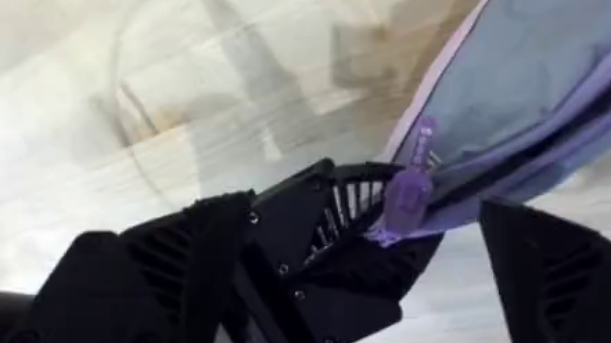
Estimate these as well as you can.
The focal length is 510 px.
<question>In this picture, how far from the camera is pixel (291, 108)? [inches]</question>
<answer>13.5 inches.</answer>
<question>So how far away from us is pixel (164, 62) in this picture? [inches]</question>
<answer>14.4 inches.</answer>
<question>In this image, is pixel (406, 159) over 20 inches away from the camera?</question>
<answer>Nope.</answer>
<question>Tell me the distance from the viewpoint to pixel (348, 327). [inches]</question>
<answer>9.9 inches.</answer>
<question>What depth does the camera see pixel (244, 340) at? [inches]</question>
<answer>9.7 inches.</answer>
<question>Give me the direct distance from pixel (244, 340) to pixel (582, 320). [inches]</question>
<answer>6.8 inches.</answer>
<question>Which has the larger distance to the camera, pixel (442, 104) or pixel (582, 320)?</question>
<answer>Pixel (442, 104).</answer>
<question>What's the length of the vector from pixel (442, 104) to pixel (348, 327)? [inches]</question>
<answer>4.7 inches.</answer>
